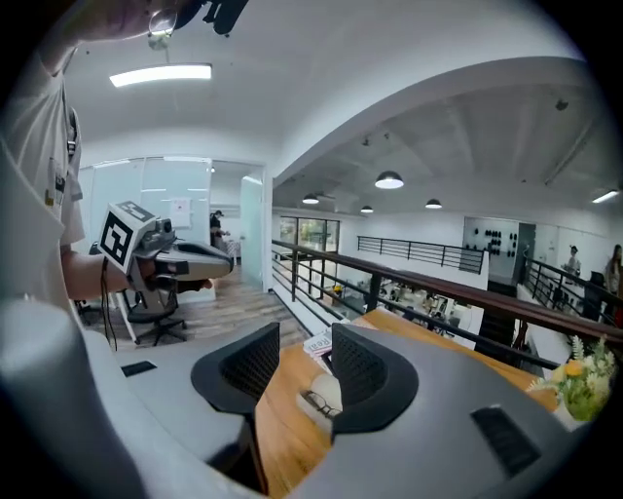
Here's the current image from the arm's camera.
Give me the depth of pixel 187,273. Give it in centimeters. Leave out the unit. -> 18
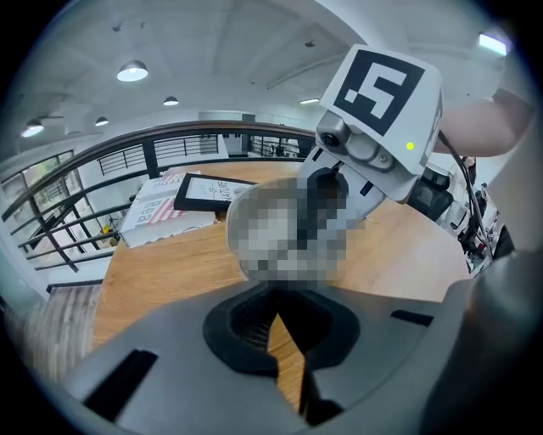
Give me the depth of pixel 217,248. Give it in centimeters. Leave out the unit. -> 18
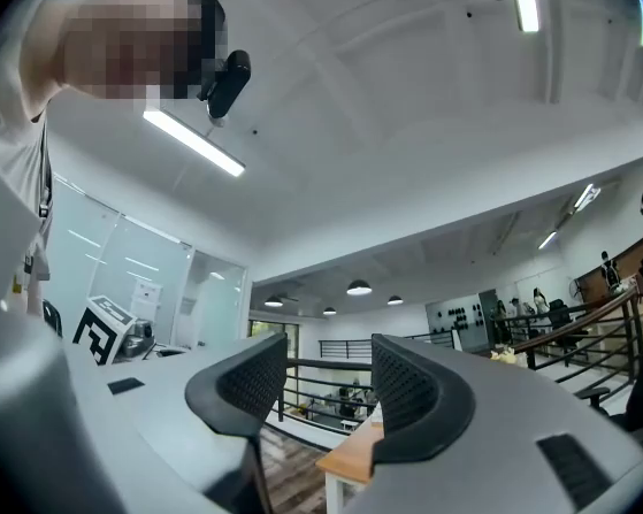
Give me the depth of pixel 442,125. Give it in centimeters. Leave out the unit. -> 184
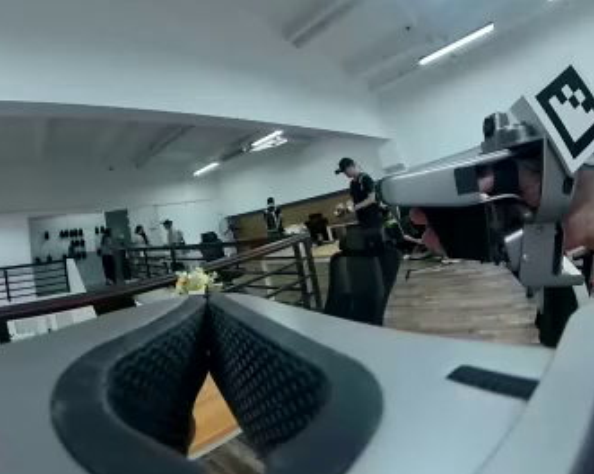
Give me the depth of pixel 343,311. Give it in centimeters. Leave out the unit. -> 194
